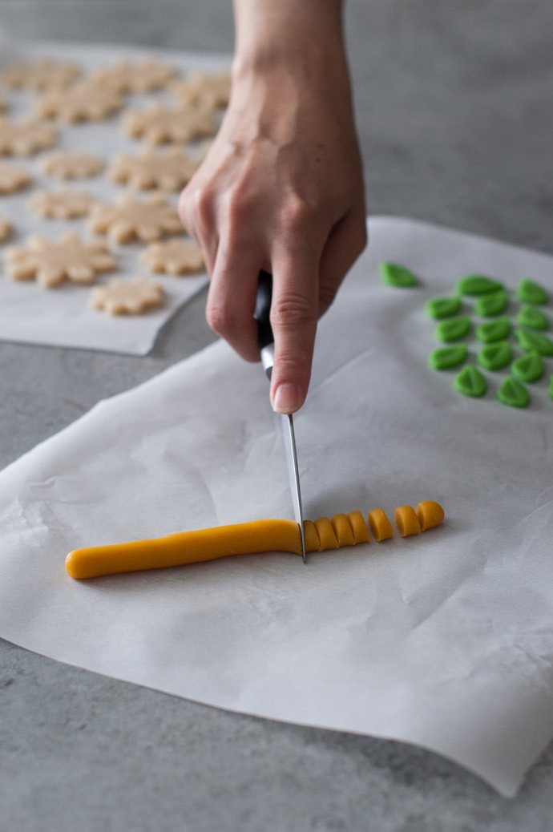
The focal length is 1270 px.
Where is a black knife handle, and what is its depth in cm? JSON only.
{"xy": [264, 309], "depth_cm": 56.9}
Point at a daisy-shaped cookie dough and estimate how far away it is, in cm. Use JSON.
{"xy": [135, 220], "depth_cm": 76.0}
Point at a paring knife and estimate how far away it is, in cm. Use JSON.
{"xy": [268, 368], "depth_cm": 56.7}
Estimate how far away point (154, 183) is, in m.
0.811
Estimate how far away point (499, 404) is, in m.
0.623
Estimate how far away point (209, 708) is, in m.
0.491
